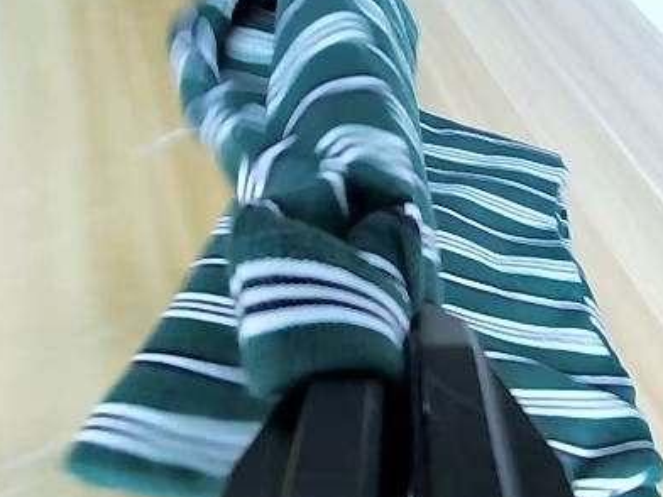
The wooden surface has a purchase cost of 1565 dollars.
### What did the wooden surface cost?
The wooden surface cost 1565 dollars.

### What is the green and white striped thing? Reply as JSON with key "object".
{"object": "cloth"}

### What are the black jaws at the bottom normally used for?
gripping and holding things

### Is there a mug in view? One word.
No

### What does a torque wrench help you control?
A torque wrench helps you control how tightly a bolt or nut is turned.

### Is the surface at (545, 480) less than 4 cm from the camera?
No.

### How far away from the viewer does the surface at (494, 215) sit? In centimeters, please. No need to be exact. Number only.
28

